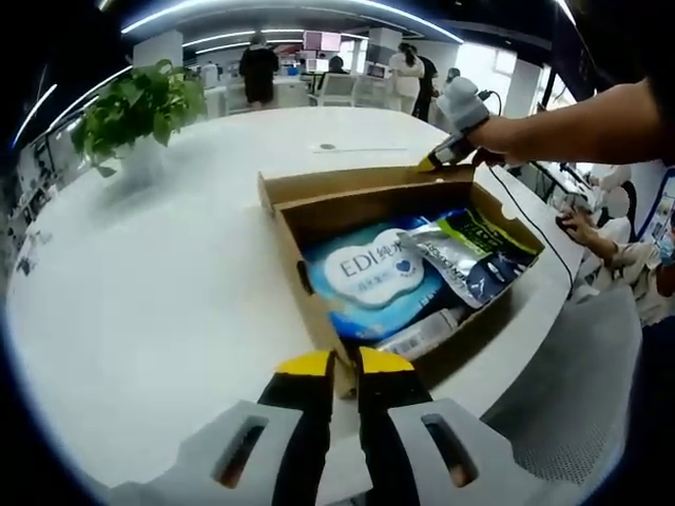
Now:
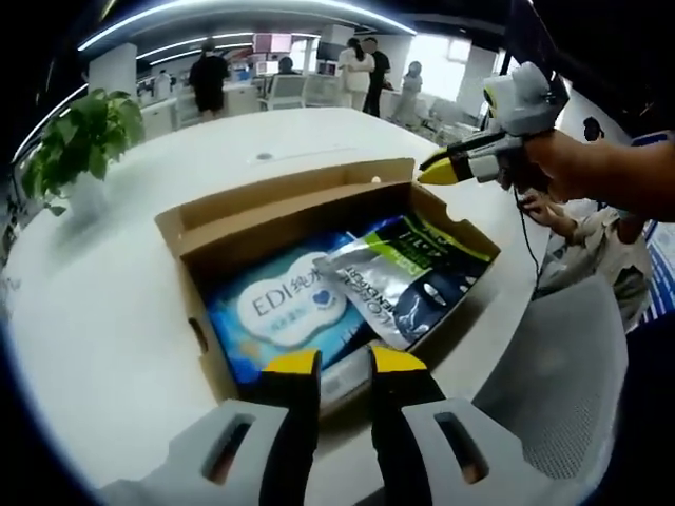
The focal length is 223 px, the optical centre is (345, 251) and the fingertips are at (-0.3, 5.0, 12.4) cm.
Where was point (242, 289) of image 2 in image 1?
[329, 252]
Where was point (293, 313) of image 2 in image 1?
[379, 276]
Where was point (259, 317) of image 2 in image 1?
[347, 278]
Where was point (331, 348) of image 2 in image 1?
[410, 310]
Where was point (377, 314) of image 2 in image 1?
[454, 281]
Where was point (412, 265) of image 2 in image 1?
[477, 248]
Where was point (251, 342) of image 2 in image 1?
[337, 299]
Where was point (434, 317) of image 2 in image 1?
[496, 289]
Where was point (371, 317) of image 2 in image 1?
[450, 282]
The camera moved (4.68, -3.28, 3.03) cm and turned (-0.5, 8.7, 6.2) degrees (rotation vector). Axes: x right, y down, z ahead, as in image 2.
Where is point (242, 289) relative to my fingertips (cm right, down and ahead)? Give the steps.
Match in image 1: (329, 252)
Lens distortion: too large to triangulate
Estimated depth ≈ 19.4 cm
Right of the camera ≈ -9.9 cm
Down from the camera ≈ 3.6 cm
From the fingertips = (right, down, depth) − fingertips = (-9.9, 3.6, 19.4) − (-0.3, 5.0, 12.4) = (-9.6, -1.4, 7.0) cm
Between the fingers? no
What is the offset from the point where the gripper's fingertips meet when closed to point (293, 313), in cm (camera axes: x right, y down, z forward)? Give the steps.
Match in image 1: (379, 276)
Lens distortion: small
Corrected for the turn = (379, 276) rotated by (0.5, -8.7, -6.2) degrees = (347, 272)
Shift in x = 347 − 293 = 54 px
Pixels from centre = 347 − 345 = 2 px
Depth = (focal length × move right − pixels from centre × move ahead) ÷ shift = (223 × 4.68 − 2 × 3.03) ÷ 54 = (1043.64 − 6.06) ÷ 54 = 1037.58 ÷ 54 = 19.2 cm
Right of the camera ≈ -4.7 cm
Down from the camera ≈ 5.6 cm
From the fingertips = (right, down, depth) − fingertips = (-4.7, 5.6, 19.2) − (-0.3, 5.0, 12.4) = (-4.4, 0.6, 6.8) cm
Between the fingers? no
